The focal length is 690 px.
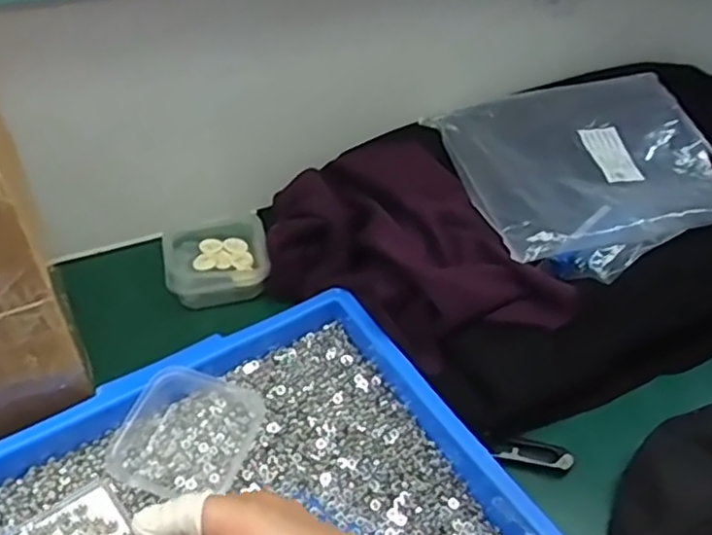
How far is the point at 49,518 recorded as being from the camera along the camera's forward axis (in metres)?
0.33

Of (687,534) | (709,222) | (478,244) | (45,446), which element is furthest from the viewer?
(709,222)

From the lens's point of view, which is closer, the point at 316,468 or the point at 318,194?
the point at 316,468

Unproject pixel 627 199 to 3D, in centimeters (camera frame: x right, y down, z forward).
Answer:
(23.2, -5.8, 58.0)

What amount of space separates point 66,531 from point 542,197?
1.357 feet

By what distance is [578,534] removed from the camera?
19.94 inches

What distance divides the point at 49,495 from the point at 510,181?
0.41 meters

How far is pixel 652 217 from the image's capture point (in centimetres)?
56.9

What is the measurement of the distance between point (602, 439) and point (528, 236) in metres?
0.17

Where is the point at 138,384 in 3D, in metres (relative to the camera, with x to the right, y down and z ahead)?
(-0.147, 0.079, 0.480)

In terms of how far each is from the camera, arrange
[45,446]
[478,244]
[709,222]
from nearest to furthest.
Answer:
[45,446] < [478,244] < [709,222]

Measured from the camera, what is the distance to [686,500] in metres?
0.43

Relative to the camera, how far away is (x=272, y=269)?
0.57 m

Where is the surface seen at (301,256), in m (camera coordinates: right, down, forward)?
(-0.043, -0.009, 0.561)

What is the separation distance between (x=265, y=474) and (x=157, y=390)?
9.2cm

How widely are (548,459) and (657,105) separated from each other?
390mm

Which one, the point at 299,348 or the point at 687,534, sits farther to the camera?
the point at 299,348

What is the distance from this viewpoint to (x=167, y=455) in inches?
18.54

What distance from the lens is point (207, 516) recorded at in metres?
0.31

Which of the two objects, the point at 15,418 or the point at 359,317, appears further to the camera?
the point at 359,317

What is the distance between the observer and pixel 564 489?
51.6 cm

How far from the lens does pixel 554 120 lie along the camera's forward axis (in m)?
0.64

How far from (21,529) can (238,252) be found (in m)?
0.32
